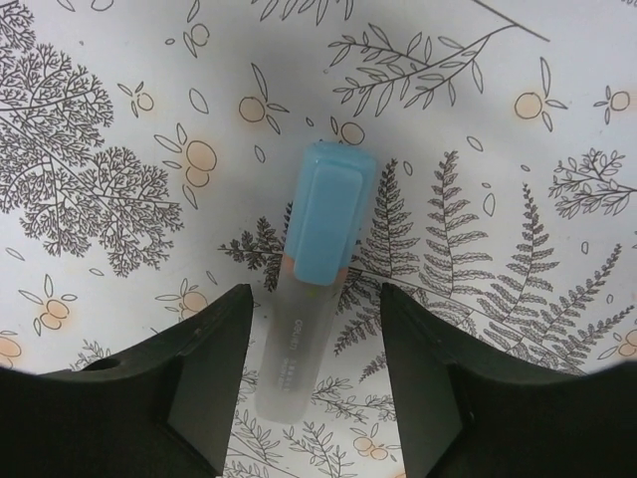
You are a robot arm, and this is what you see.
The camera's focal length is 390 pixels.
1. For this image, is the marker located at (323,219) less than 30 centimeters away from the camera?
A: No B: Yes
B
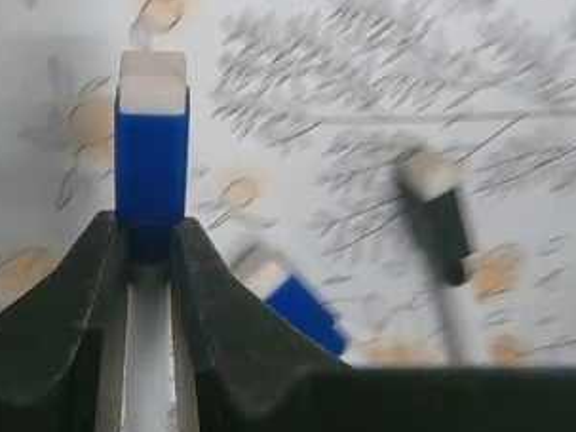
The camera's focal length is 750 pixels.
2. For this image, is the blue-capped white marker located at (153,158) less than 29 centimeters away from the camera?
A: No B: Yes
B
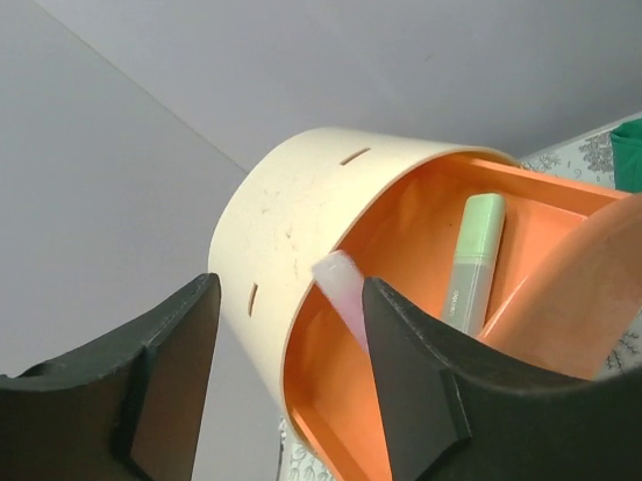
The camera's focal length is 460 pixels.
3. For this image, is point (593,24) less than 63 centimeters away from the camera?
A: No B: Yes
B
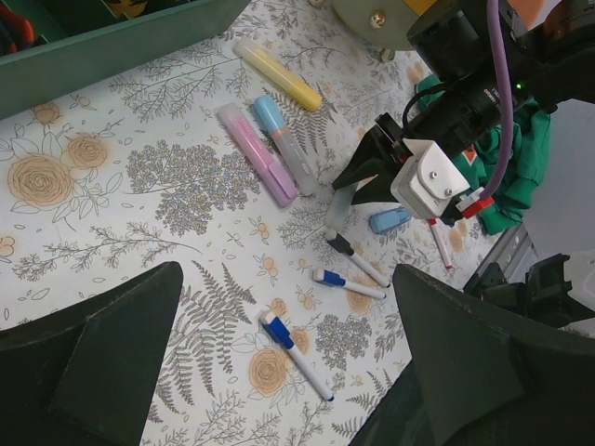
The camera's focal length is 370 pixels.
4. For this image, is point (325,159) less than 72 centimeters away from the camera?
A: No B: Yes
B
